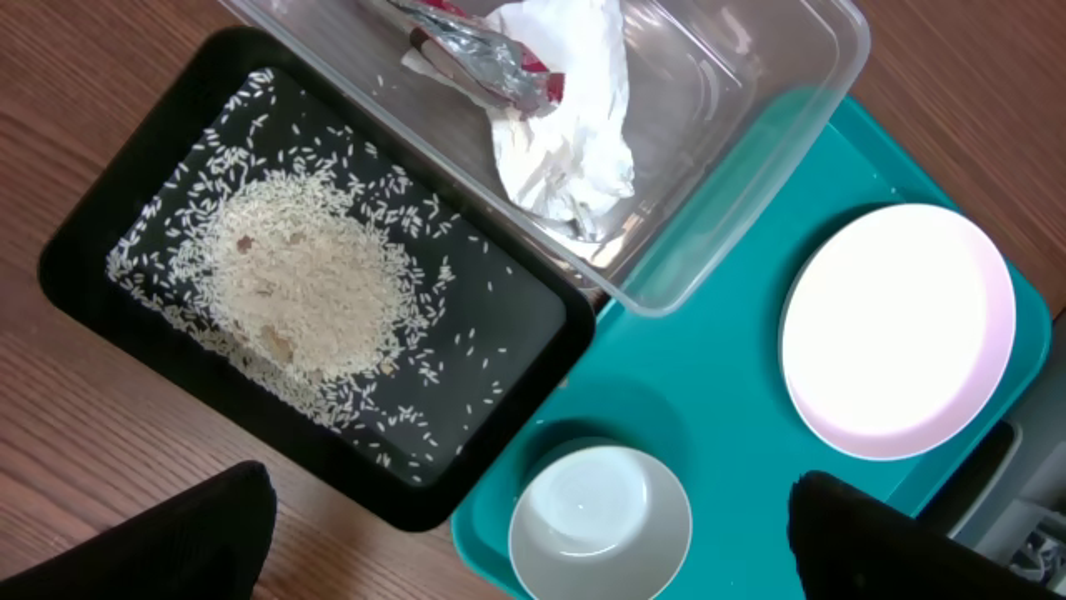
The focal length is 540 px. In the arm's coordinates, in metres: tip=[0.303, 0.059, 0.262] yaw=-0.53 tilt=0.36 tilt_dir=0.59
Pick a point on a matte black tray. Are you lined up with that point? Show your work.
Matte black tray: at (412, 500)
Where the gripper would land: (468, 300)
Offset right in the image ≈ -0.041 m
Offset up in the image ≈ -0.138 m
Image right, in the arm's axes = (cos(yaw), sin(yaw)) = (cos(-0.53), sin(-0.53)) = (0.863, -0.506)
Image up, in the arm's axes = (-sin(yaw), cos(yaw)) = (0.506, 0.863)
Move = offset right × image right + offset up × image up = -0.041 × (0.863, -0.506) + (-0.138) × (0.506, 0.863) = (-0.105, -0.098) m
Goal = tip + move = (0.303, 0.059) + (-0.105, -0.098) = (0.198, -0.039) m
Length of the move = √((-0.105)² + (-0.098)²) = 0.144 m
Lined up (within 0.02 m)? 0.144 ≥ 0.02, so no
